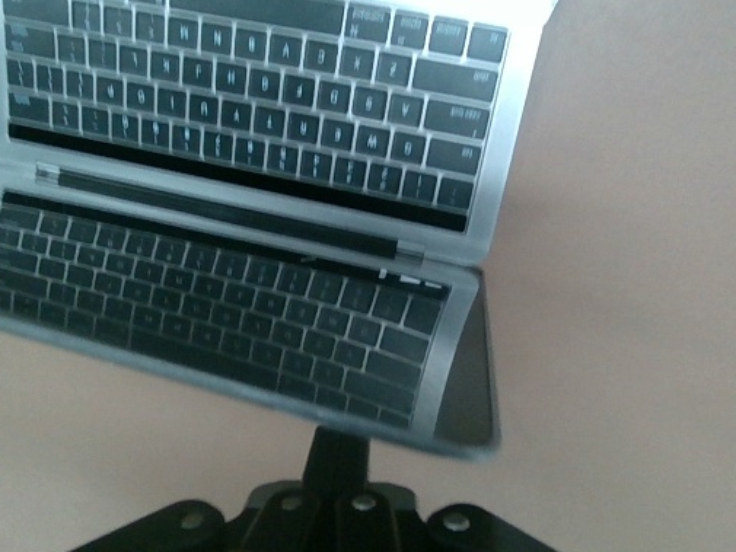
the spot at pixel (604, 386) observed depth	31.7 centimetres.
sensor-to-spot at pixel (433, 471) distance	35.5 centimetres.
sensor-to-spot at pixel (537, 460) distance	34.0 centimetres.
estimated depth of the spot at pixel (187, 233)	33.4 centimetres.
